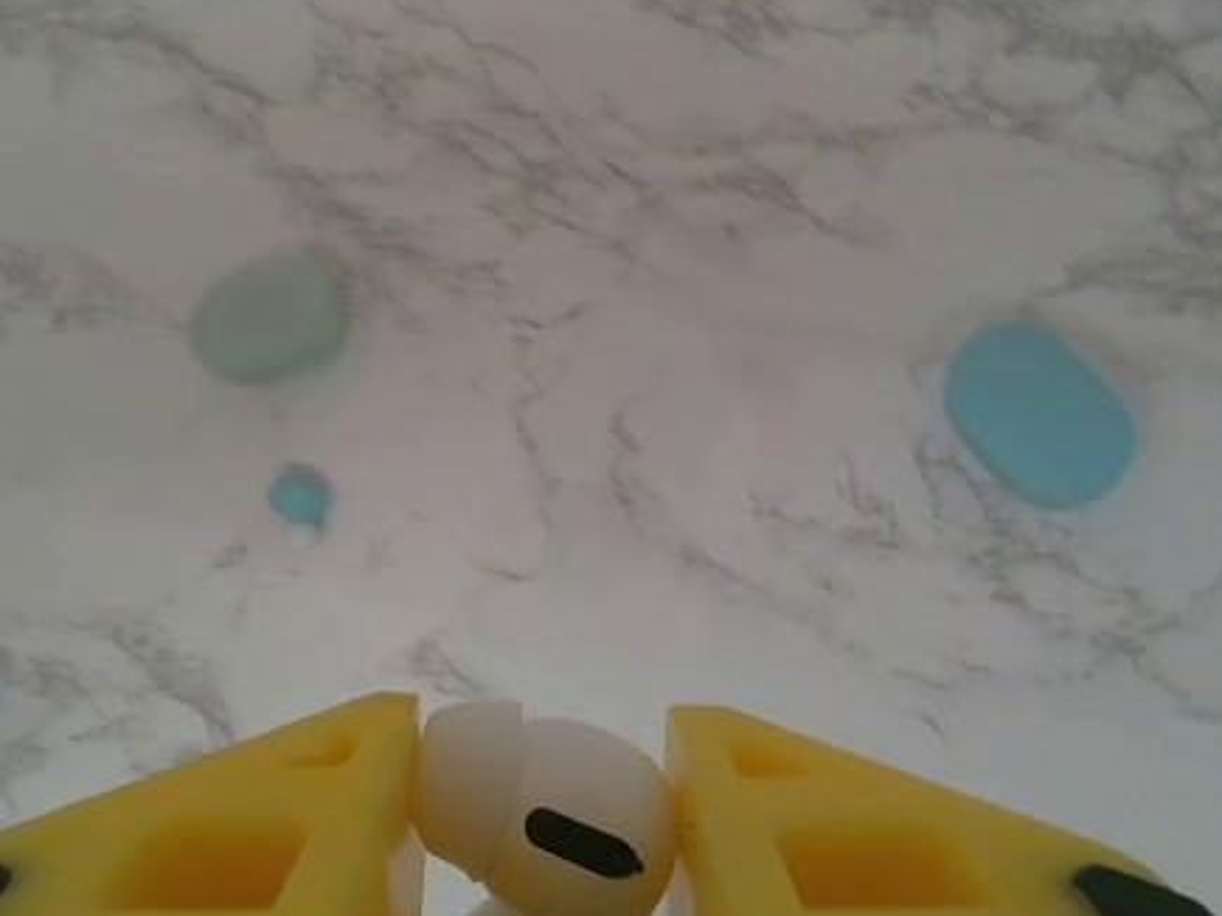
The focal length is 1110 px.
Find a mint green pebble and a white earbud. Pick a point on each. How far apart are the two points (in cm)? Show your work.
Mint green pebble: pixel (268, 321), depth ≈ 41.0 cm
White earbud: pixel (549, 810), depth ≈ 8.3 cm
Offset in the image plane ≈ 10.8 cm
Depth offset = 41.0 - 8.3 = 32.7 cm
Distance = √(offset in the image plane² + depth offset²) = √(10.8² + 32.7²) = 34.4 cm
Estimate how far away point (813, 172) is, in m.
0.408
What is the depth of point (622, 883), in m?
0.082
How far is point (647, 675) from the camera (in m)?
0.355
